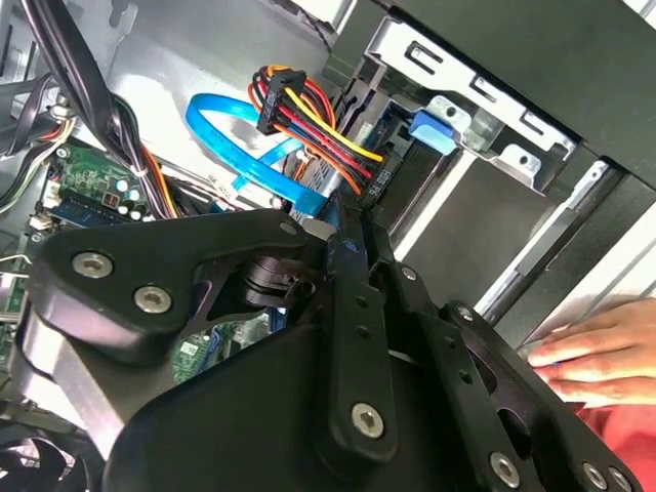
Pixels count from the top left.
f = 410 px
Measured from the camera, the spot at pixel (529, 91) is 13 cm away.
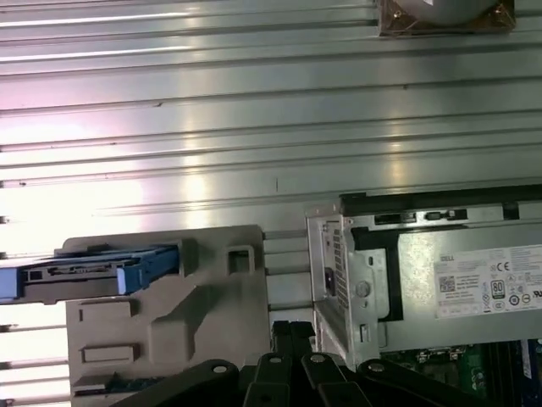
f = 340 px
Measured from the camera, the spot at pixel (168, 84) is 38 cm away.
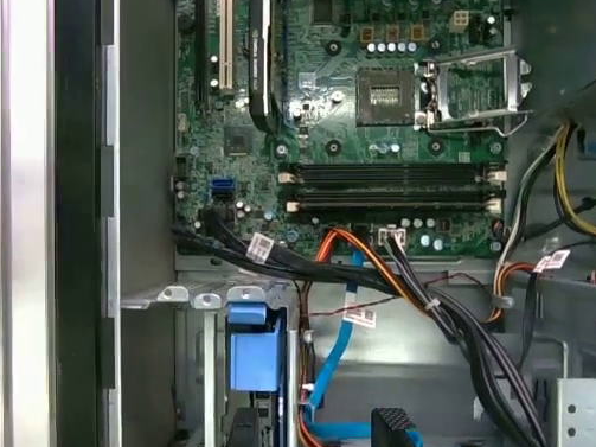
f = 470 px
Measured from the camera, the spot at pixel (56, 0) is 20 cm away.
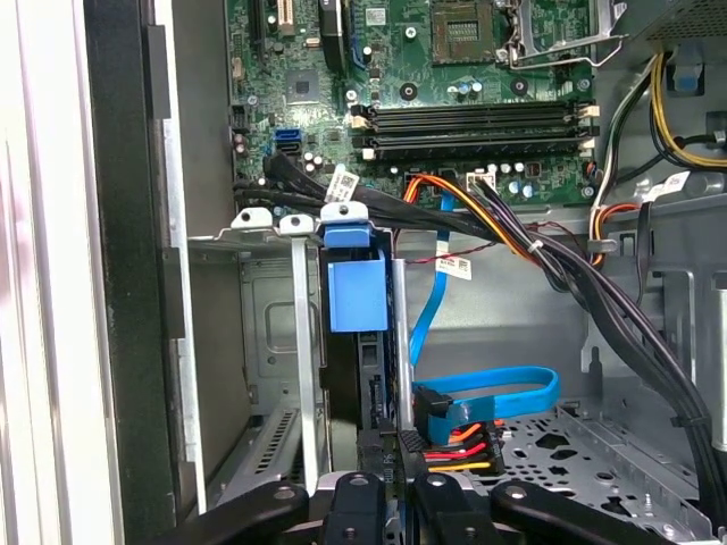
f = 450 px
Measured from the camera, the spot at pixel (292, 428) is 27 cm away.
